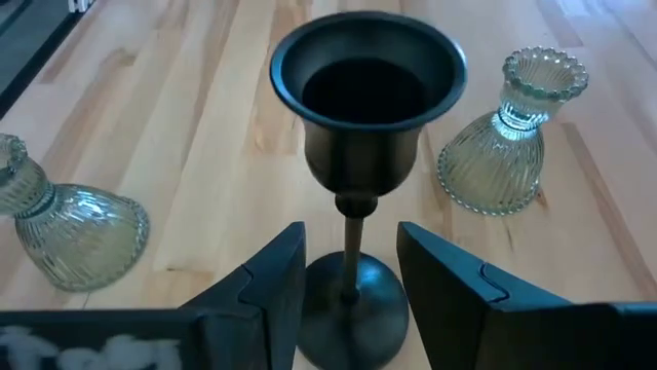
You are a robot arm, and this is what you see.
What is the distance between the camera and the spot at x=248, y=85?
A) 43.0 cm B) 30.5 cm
B)
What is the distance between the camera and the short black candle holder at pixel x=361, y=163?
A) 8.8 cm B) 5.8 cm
B)
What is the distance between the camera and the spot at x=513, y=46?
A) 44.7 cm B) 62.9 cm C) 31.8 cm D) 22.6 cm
C)
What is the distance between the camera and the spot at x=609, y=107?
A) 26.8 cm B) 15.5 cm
A)
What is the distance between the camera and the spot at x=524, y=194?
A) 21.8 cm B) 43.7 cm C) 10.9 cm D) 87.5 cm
A)
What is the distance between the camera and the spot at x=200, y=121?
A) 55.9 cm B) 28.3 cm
B)
